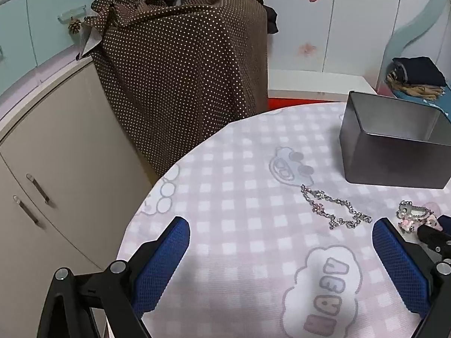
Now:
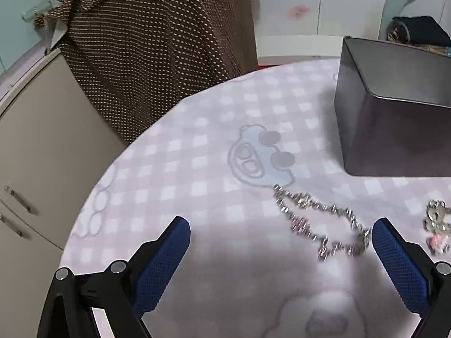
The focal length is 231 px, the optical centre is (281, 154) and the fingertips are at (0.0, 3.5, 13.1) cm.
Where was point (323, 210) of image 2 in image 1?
[332, 201]
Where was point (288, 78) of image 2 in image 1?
[306, 115]
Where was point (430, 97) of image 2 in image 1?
[409, 134]
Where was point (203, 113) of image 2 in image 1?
[247, 135]
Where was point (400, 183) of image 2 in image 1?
[381, 189]
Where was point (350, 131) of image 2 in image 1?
[349, 155]
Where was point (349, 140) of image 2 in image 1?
[349, 161]
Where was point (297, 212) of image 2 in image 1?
[316, 201]
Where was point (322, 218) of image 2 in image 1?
[331, 205]
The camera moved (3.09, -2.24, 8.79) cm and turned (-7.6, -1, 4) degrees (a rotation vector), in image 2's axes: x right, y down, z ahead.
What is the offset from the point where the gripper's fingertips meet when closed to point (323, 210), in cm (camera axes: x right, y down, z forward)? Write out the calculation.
Match in image 1: (332, 201)
Lens distortion: small
Corrected for the turn = (332, 201) rotated by (7.6, 1, -4) degrees = (337, 166)
Parallax in y = 166 - 210 = -44 px
Pixels from centre = 166 - 154 = 12 px
Depth = (focal length × move down - pixels from centre × move ahead) / parallax = (231 × (-2.24) - 12 × 8.79) / (-44) = (-517.44 - 105.48) / (-44) = -622.92 / (-44) = 14.2 cm
Right of the camera ≈ 2.7 cm
Down from the camera ≈ 3.5 cm
From the fingertips = (right, down, depth) - fingertips = (2.7, 3.5, 14.2) - (0.0, 3.5, 13.1) = (2.7, 0.0, 1.1) cm
Between the fingers? maybe
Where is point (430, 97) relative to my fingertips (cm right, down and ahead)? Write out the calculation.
Match in image 1: (409, 134)
Lens distortion: too large to triangulate
Depth ≈ 20.0 cm
Right of the camera ≈ 15.6 cm
Down from the camera ≈ -6.0 cm
From the fingertips = (right, down, depth) - fingertips = (15.6, -6.0, 20.0) - (0.0, 3.5, 13.1) = (15.6, -9.5, 6.9) cm
Between the fingers? no
